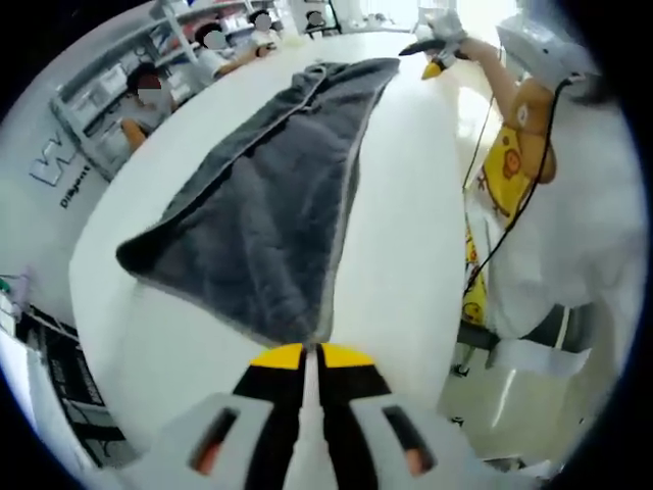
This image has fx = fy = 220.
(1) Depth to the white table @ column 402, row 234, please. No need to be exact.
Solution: It's roughly 0.17 meters from the lens.
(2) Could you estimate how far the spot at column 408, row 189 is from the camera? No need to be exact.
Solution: It's 0.20 meters away.
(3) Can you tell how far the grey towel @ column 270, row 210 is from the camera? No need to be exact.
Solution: 0.21 meters or so.
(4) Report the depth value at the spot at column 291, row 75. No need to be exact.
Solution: The spot at column 291, row 75 sits about 0.53 meters away.
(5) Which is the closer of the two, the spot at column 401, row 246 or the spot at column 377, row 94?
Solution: The spot at column 401, row 246 is closer.
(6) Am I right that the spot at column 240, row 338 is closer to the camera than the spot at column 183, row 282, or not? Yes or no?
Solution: yes
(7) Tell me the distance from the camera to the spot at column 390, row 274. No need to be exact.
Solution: 0.16 meters or so.
